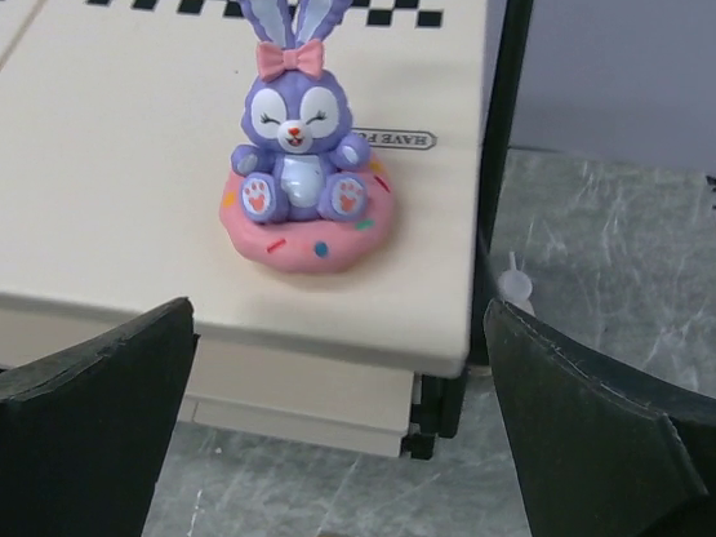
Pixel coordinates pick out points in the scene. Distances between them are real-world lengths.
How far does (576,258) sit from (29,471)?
2.191 ft

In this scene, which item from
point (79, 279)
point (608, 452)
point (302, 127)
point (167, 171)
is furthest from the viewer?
point (167, 171)

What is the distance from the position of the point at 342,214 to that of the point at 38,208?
131 mm

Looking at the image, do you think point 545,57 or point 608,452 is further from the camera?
point 545,57

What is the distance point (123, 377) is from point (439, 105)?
168 millimetres

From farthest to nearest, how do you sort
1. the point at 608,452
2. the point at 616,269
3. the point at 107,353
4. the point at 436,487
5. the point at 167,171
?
the point at 616,269 → the point at 436,487 → the point at 167,171 → the point at 107,353 → the point at 608,452

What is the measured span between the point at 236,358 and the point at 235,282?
8.28 inches

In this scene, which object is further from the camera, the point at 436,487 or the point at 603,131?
the point at 603,131

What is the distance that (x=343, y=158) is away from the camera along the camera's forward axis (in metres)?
0.169

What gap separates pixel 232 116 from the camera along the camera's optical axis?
223 millimetres

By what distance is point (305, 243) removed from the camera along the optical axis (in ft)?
0.549

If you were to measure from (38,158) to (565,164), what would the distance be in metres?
0.669

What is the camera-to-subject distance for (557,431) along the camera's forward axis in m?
0.096

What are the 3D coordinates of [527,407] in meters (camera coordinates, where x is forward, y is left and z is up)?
(0.114, -0.038, -0.031)

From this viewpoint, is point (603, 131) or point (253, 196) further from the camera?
point (603, 131)

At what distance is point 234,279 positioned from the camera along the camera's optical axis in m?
0.186

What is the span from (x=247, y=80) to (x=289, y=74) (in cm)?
8.0

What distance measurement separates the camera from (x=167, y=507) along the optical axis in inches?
21.78

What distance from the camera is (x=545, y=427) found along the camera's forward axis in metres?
0.103

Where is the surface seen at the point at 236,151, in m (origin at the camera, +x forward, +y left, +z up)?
(0.166, 0.040, 0.039)

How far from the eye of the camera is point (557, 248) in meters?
0.662

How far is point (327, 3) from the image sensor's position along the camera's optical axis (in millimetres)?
155

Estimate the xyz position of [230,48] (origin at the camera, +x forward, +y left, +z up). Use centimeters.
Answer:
(24.1, 6.2, 10.7)
